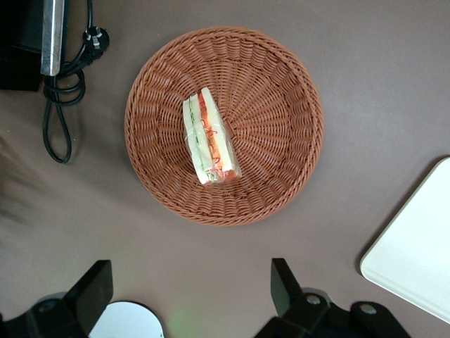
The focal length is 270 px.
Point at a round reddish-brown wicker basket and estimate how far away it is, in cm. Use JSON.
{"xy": [282, 106], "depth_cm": 42.7}
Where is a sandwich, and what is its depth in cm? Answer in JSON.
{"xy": [211, 137], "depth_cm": 36.2}
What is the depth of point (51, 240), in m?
0.521
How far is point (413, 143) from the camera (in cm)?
44.9
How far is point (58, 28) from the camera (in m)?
0.335
